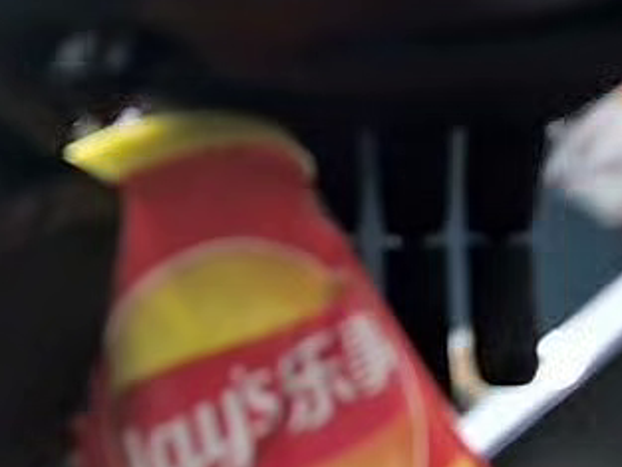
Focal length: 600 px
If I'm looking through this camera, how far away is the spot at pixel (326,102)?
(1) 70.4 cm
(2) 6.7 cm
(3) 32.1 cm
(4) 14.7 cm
(2)
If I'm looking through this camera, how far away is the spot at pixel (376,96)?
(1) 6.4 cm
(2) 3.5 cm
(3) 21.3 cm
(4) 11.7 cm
(1)
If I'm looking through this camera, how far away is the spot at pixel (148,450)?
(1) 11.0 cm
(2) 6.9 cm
(2)
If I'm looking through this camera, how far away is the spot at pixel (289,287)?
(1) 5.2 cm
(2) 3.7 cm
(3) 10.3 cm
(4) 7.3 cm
(4)
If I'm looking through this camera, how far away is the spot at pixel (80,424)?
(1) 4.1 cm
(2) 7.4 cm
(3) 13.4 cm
(2)
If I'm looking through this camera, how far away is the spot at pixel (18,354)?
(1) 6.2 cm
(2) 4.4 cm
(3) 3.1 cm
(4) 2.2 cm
(1)
